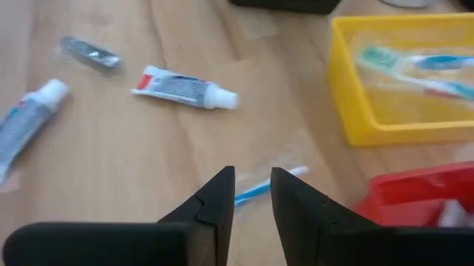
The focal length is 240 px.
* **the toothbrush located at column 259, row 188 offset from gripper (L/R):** Right by 0.9 cm.
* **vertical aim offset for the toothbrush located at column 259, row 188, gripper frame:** Down by 5.0 cm.
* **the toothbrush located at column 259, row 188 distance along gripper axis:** 6.7 cm.
